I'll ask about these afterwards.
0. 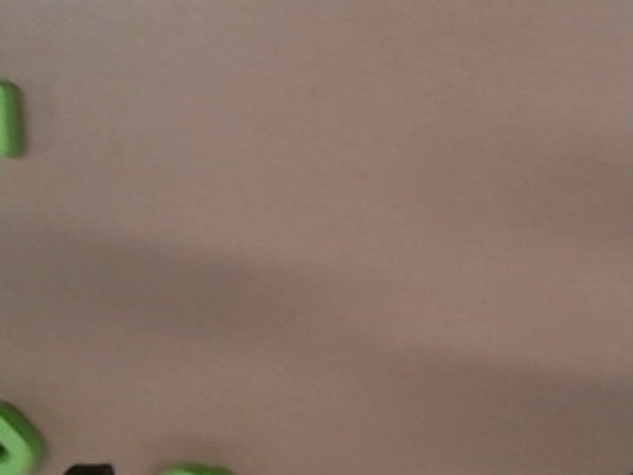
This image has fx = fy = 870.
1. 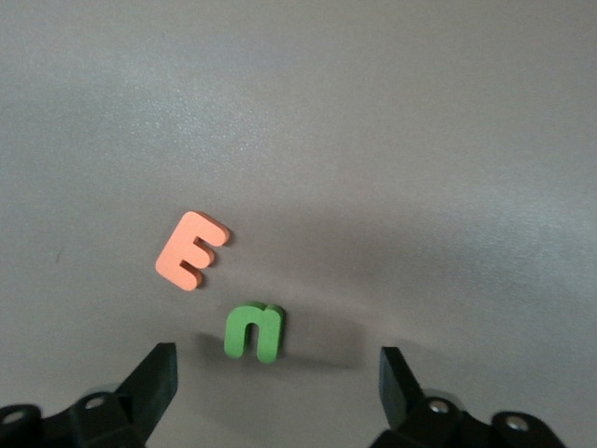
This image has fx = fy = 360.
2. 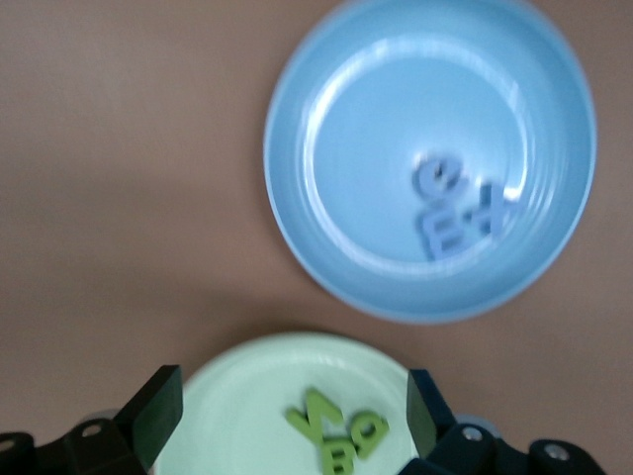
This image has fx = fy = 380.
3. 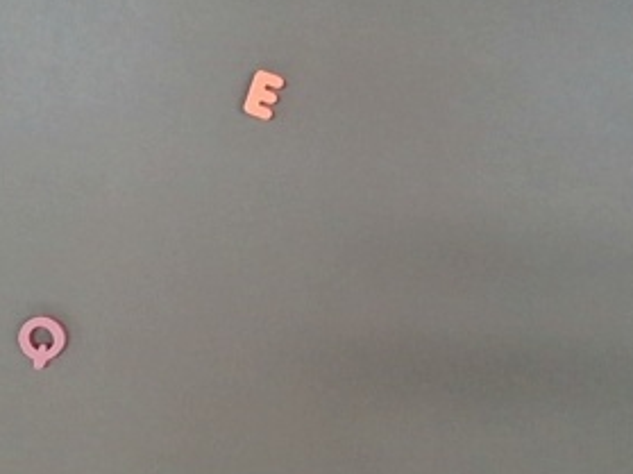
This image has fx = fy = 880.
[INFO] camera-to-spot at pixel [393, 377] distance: 66.0 cm.
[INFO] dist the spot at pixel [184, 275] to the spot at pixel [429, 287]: 17.9 cm.
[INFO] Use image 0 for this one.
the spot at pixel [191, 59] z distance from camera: 27.7 cm.
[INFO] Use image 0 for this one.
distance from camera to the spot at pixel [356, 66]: 27.0 cm.
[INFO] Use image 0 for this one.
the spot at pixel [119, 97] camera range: 28.2 cm.
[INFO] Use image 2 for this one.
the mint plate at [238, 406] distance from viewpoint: 26.5 cm.
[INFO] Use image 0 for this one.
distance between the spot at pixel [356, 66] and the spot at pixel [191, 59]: 5.2 cm.
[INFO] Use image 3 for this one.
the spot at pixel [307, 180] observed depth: 63.5 cm.
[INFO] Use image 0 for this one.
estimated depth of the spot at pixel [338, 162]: 27.7 cm.
